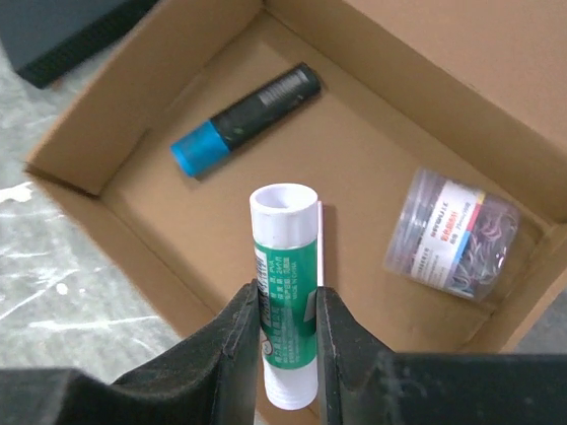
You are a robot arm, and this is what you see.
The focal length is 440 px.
Query: What horizontal direction, left or right, takes the cardboard at (559, 107) to the marker at (201, 149) in this picture?
Result: Left
Query: Relative position in the image: is the cardboard at (559, 107) right or left of the glue stick at (284, 203)?
Result: Right
Query: In the image, to move the glue stick at (284, 203) to the cardboard at (559, 107), is the direction down or up?
Result: Up
Query: Please say whether the marker at (201, 149) is narrow enough for gripper fingers that open to 10 mm. Return a boolean.
Result: False
Query: The marker at (201, 149) is staying where it is; to get the glue stick at (284, 203) there, must it go farther from the camera or closer to it?
Result: Farther
Query: If the gripper picked up the glue stick at (284, 203), would it bring it closer to the camera or farther from the camera to place it at the cardboard at (559, 107)?
Result: Farther
